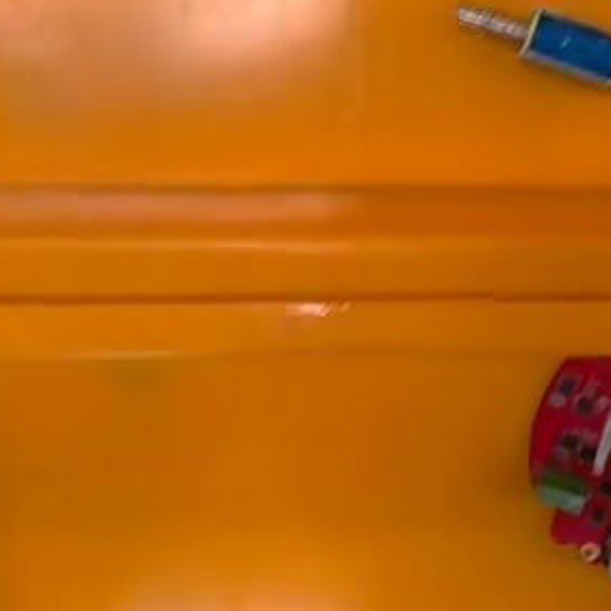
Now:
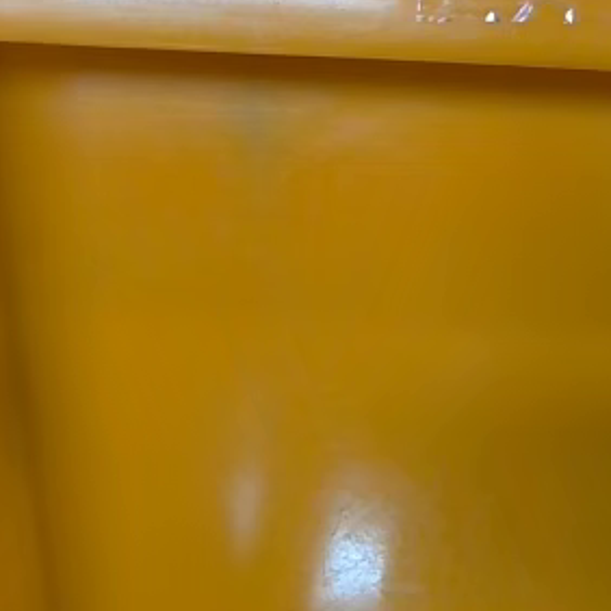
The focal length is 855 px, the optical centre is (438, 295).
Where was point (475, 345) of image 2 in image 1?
[342, 544]
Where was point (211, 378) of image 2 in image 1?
[112, 586]
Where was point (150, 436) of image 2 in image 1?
out of view
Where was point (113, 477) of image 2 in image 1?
out of view
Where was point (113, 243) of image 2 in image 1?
[21, 477]
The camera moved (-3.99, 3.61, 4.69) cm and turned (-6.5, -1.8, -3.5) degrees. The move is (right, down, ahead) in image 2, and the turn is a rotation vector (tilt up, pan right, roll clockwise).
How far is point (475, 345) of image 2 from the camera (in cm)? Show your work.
Same point in image 1: (342, 544)
Lens distortion: small
Corrected for the turn = (342, 544) rotated by (6.5, 1.8, 3.5) degrees = (360, 436)
Parallax in x = 360 - 475 = -115 px
Pixels from centre = 360 - 438 = -78 px
Depth = (focal length * move right - pixels from centre * move ahead) / parallax = (855 * (-3.99) - (-78) * 4.69) / (-115) = (-3411.45 - (-365.82)) / (-115) = -3045.63 / (-115) = 26.5 cm
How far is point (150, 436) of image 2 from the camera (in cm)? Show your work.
Same point in image 1: out of view, so can't triangulate
Depth by eye ≈ 27.3 cm
